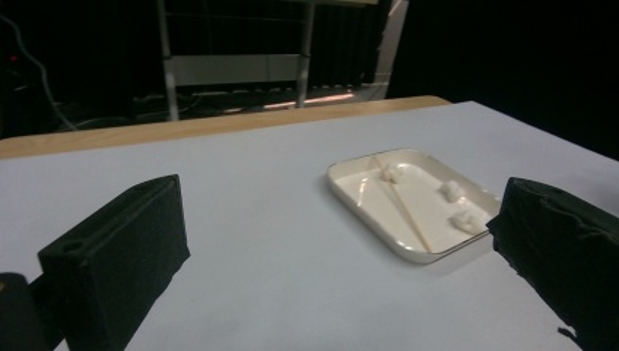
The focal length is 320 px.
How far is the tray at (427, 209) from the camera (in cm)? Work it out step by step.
Real size ≈ 15.2 cm
Opposite edges: (343, 161), (471, 240)
Size in the image = √((471 − 343)² + (240 − 161)²) = 150 px
Distance from the camera = focal length × real size / size in the image = 320 × 15.2 / 150 = 32.4 cm
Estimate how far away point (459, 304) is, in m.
0.237
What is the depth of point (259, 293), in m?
0.227
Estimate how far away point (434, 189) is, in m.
0.364
